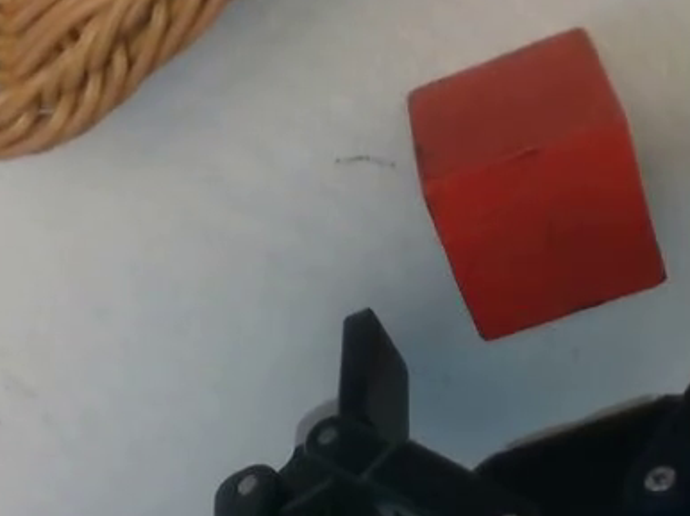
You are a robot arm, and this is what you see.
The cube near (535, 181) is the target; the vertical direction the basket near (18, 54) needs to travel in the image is down.
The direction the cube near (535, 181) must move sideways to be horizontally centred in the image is left.
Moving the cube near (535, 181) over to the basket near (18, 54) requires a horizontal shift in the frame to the left.
